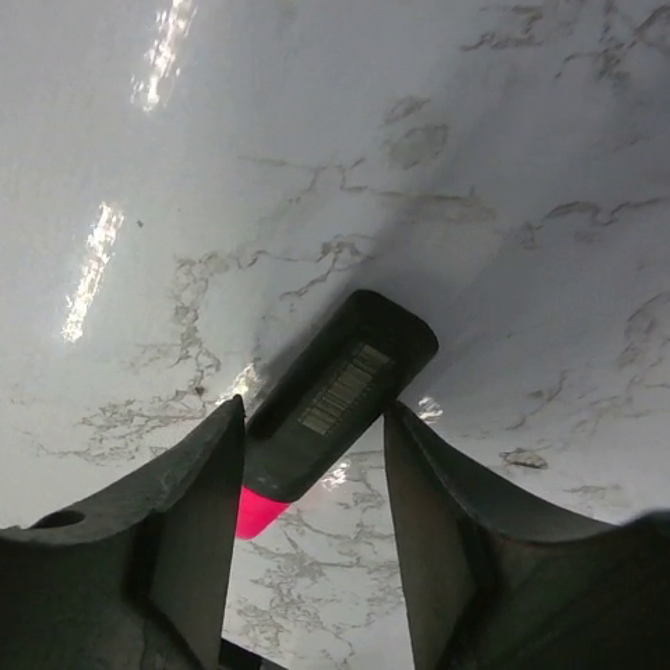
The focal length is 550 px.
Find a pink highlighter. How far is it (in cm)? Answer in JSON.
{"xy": [370, 349], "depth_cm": 12.6}
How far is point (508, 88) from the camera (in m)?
0.093
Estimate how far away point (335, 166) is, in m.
0.109
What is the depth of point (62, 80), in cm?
11.1
